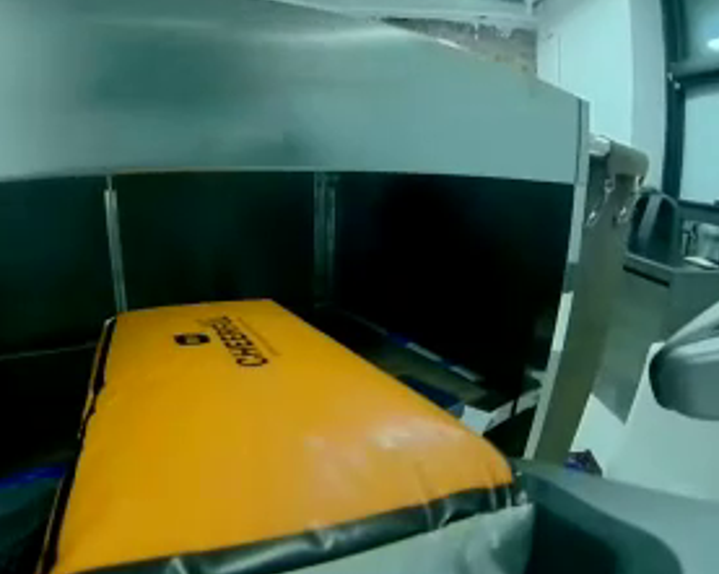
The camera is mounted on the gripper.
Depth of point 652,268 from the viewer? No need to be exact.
Depth: 161 cm.
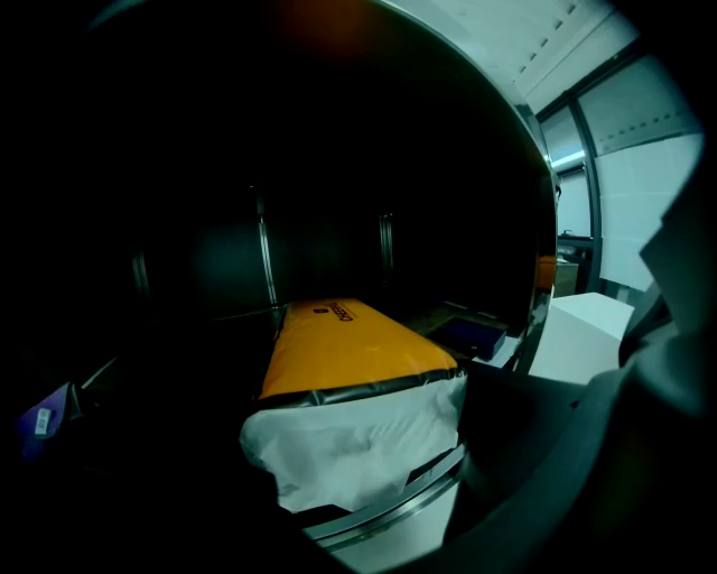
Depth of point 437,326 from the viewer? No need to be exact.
Depth: 26 cm.
